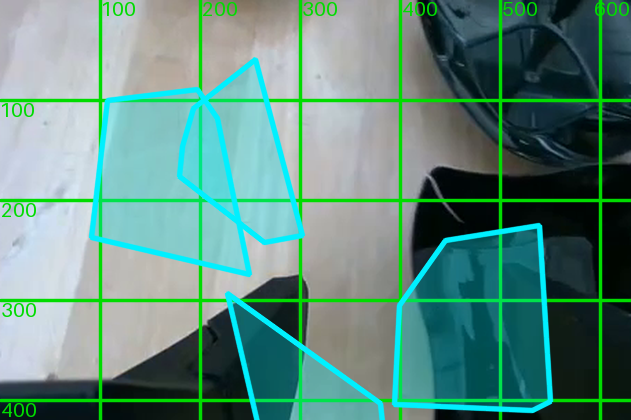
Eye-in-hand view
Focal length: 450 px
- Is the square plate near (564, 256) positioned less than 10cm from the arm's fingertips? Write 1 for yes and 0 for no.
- 1
